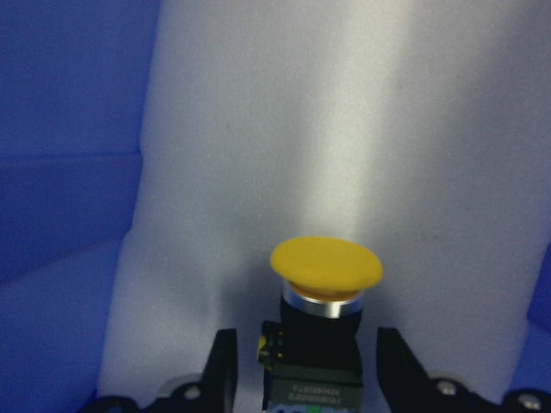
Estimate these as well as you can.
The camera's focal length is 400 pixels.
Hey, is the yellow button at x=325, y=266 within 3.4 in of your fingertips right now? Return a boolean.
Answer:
True
